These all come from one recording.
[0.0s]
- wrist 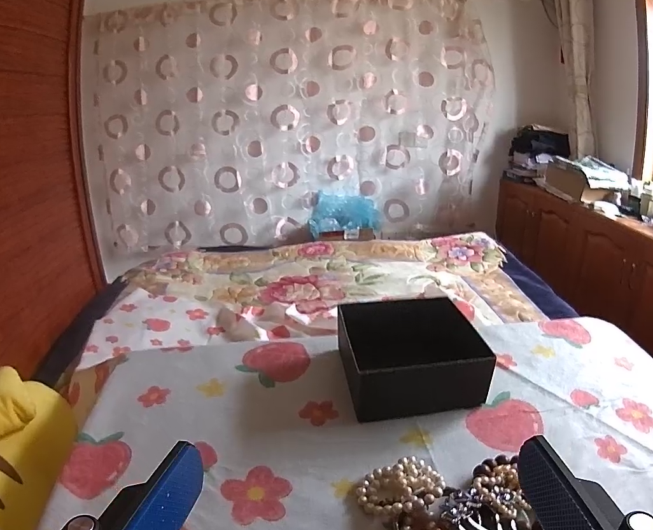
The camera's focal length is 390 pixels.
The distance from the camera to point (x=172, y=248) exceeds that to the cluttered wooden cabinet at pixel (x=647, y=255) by 103 centimetres.
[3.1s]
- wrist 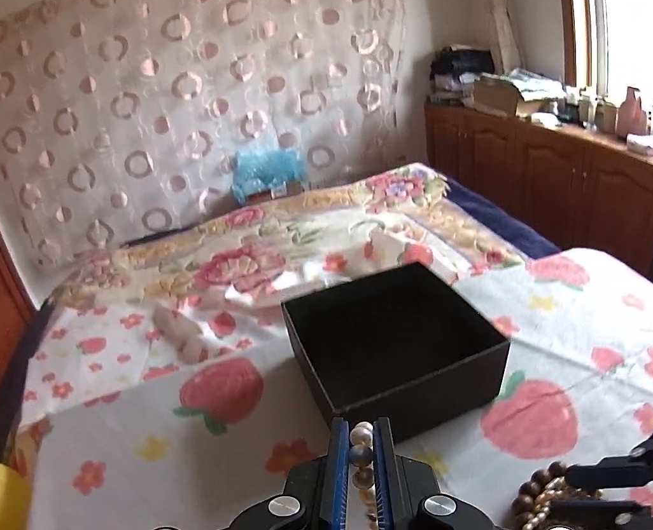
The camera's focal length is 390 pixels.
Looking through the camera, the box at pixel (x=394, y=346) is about 33 centimetres away.
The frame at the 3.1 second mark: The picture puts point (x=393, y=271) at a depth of 33 centimetres.
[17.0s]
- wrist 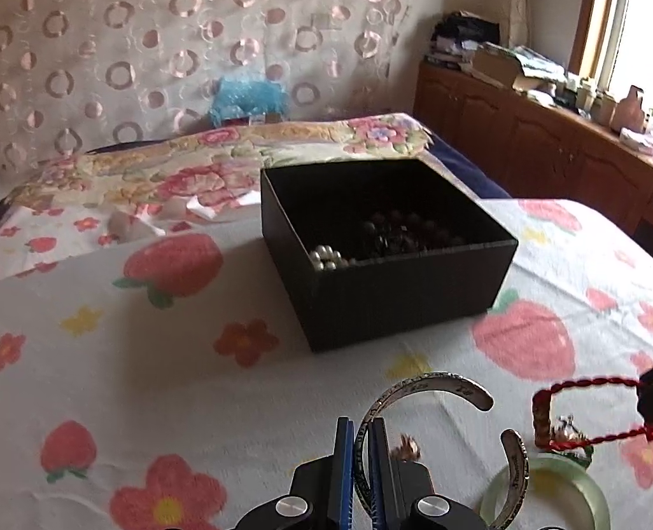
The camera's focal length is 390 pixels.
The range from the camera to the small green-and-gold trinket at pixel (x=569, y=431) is 16 centimetres.
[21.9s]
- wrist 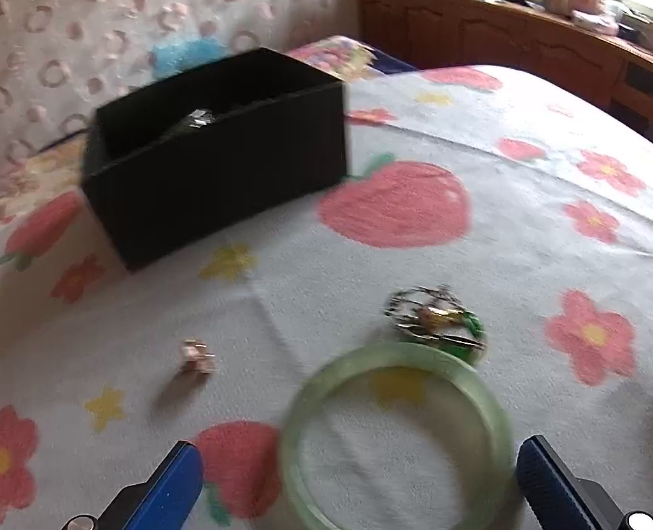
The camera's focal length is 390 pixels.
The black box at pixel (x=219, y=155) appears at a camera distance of 16 centimetres.
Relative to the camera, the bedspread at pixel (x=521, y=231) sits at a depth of 17 centimetres.
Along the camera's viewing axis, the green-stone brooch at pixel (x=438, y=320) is 13 centimetres out.
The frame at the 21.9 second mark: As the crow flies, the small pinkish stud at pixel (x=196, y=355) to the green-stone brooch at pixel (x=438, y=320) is 8 centimetres.
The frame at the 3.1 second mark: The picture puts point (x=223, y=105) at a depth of 184 centimetres.
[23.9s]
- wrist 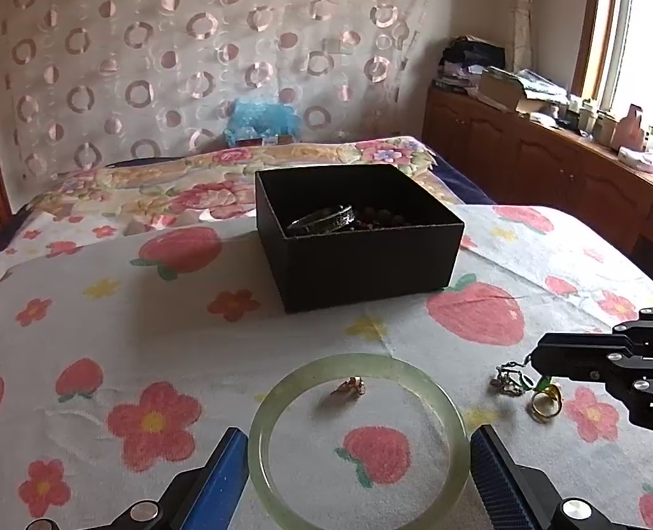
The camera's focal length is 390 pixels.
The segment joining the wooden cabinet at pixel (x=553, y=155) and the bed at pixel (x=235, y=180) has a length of 123 centimetres.
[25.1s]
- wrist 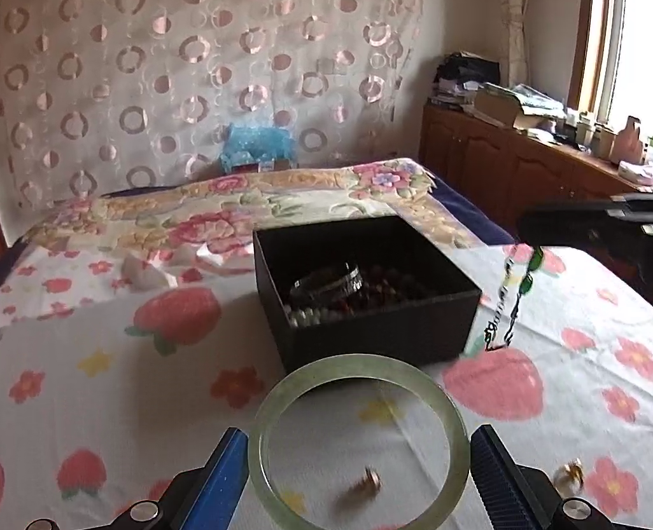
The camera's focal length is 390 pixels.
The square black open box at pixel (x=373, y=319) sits 22 centimetres from the camera.
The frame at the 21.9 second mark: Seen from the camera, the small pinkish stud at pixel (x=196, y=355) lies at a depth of 13 centimetres.
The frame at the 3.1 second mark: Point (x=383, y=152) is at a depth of 215 centimetres.
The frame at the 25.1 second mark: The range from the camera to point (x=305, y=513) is 16 centimetres.
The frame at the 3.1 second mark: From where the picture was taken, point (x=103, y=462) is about 25 centimetres away.
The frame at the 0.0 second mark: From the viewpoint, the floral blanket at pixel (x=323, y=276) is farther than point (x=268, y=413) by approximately 100 centimetres.
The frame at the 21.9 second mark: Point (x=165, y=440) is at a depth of 12 centimetres.
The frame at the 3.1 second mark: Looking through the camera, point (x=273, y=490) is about 22 centimetres away.
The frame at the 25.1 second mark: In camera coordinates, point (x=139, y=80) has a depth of 162 centimetres.
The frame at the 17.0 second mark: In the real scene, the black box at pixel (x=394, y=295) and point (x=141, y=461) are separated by 15 centimetres, point to point.
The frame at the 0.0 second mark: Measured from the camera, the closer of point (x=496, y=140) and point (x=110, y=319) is point (x=110, y=319).
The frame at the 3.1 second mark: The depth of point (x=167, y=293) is 103 centimetres.
